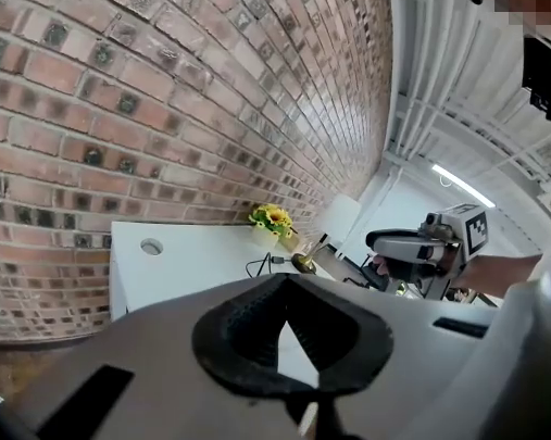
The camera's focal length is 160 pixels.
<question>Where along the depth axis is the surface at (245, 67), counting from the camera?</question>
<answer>0.313 m.</answer>
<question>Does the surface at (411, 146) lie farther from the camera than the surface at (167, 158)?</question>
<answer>Yes.</answer>
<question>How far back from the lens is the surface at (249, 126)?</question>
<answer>0.456 m.</answer>
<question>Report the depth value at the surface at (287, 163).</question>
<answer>0.726 m.</answer>
